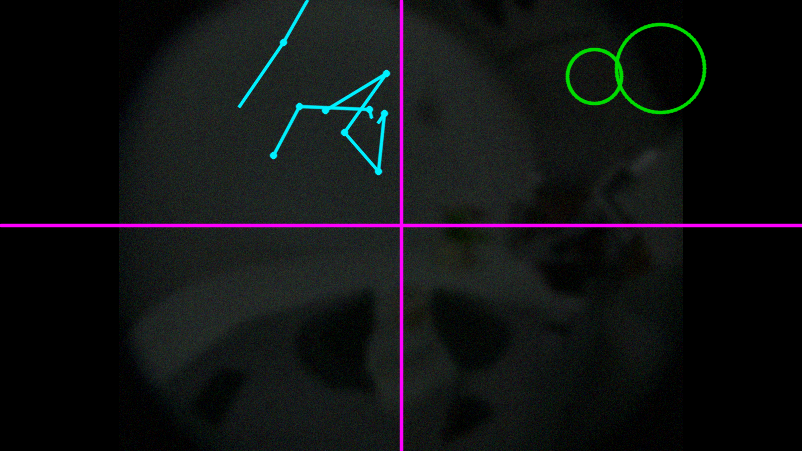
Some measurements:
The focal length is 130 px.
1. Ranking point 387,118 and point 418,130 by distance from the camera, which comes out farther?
point 418,130
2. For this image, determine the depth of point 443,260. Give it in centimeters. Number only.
33
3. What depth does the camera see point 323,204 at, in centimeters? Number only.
33
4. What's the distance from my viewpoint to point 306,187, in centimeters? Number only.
30
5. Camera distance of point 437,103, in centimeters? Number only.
38
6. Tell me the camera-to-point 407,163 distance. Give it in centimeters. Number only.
42
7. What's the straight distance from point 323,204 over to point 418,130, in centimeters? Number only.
40
